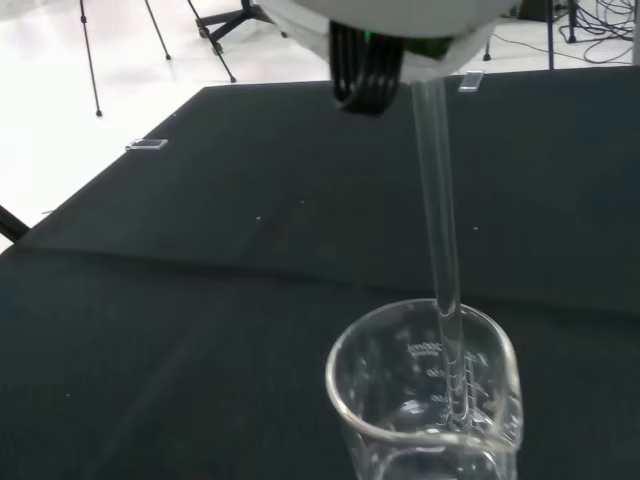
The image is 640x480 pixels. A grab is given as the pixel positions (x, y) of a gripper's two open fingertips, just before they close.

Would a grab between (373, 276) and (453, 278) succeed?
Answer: No

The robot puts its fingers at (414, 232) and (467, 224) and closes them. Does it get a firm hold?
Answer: Yes

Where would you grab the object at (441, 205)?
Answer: [[413, 232], [467, 225]]

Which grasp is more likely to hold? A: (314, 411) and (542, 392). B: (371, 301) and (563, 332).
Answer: A

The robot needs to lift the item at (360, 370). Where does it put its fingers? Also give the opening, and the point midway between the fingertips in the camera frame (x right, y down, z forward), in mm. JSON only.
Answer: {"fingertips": [[312, 426], [543, 395]], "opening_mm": 88, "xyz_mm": [39, 65, 235]}

